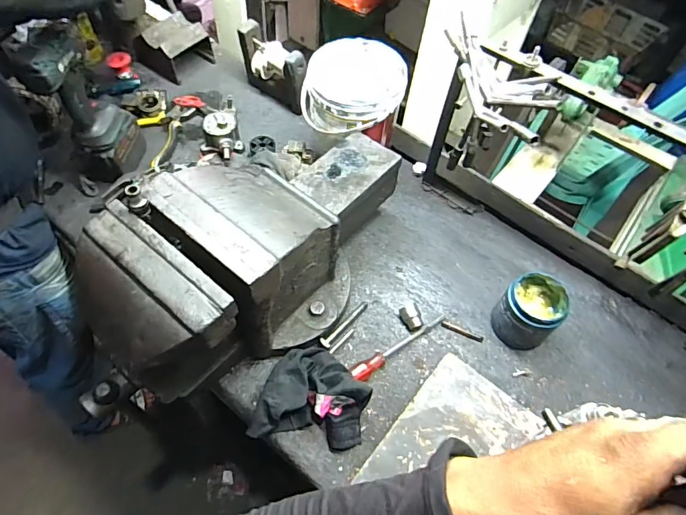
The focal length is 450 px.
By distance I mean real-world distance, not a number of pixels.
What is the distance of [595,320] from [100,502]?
1.392m

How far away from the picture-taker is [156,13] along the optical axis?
1.159 meters

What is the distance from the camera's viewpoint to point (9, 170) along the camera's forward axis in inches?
27.84

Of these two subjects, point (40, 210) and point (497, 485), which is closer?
point (497, 485)

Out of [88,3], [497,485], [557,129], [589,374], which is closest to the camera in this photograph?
[497,485]

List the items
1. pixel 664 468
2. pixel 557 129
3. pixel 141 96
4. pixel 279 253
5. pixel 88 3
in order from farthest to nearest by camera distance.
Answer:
pixel 557 129 → pixel 141 96 → pixel 88 3 → pixel 279 253 → pixel 664 468

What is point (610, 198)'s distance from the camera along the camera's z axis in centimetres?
162.4

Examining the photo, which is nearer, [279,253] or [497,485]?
[497,485]

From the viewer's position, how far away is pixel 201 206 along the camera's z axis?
52.8 centimetres

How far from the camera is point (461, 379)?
0.686 meters

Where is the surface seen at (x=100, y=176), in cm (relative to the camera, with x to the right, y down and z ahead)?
(-46.4, -15.6, 85.2)

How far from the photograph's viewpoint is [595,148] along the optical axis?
1728 mm

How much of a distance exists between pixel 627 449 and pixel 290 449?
1.622 feet

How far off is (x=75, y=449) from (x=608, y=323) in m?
1.457

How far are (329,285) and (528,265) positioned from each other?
39.6 centimetres

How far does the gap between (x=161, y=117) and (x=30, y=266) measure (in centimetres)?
40.2

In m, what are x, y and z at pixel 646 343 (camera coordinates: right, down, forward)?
(0.521, 0.148, 0.773)

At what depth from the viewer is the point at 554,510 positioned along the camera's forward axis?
0.234 metres

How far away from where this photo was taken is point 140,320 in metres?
0.460

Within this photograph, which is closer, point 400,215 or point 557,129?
point 400,215

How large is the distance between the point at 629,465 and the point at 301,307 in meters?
0.533

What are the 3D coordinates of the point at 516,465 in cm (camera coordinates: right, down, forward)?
(10.1, 12.1, 26.0)

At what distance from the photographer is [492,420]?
0.652 m
